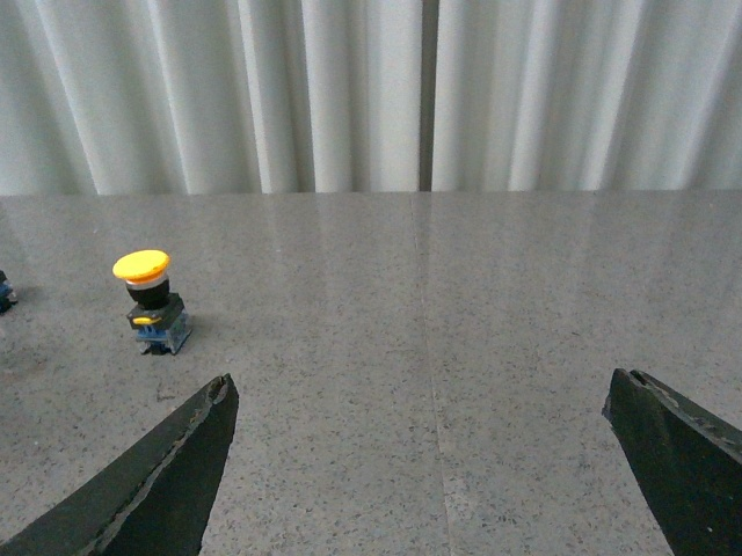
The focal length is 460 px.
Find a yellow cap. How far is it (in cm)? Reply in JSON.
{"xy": [140, 266], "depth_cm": 33.4}
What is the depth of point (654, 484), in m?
0.087
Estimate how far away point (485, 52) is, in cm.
62.9
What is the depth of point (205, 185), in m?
0.706
